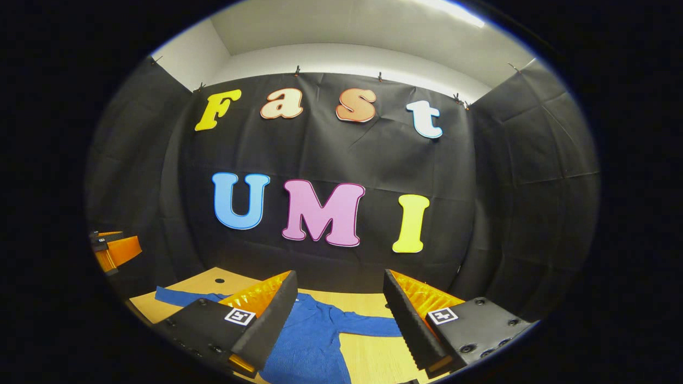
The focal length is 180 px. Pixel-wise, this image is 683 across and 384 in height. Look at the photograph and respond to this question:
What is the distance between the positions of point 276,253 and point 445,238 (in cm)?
81.2

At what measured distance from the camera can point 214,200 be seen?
71.5cm

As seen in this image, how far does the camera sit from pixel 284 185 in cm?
72.7

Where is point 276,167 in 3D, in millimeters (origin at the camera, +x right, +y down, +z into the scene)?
(-288, -126, 732)

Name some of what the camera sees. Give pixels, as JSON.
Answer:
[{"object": "black cloth wall", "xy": [508, 188]}, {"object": "table", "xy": [371, 362]}]

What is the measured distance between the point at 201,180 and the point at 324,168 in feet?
2.204

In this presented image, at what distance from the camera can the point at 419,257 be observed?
2.338 feet

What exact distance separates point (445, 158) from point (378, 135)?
355 mm

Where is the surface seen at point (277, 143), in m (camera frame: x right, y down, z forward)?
(-0.287, -0.250, 0.733)

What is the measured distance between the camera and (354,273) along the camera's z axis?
729 millimetres

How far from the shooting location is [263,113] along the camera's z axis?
2.423ft

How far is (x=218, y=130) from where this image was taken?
28.14 inches

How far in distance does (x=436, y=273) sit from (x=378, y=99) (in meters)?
1.049

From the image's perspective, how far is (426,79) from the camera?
831 millimetres

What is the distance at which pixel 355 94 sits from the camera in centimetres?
76.5
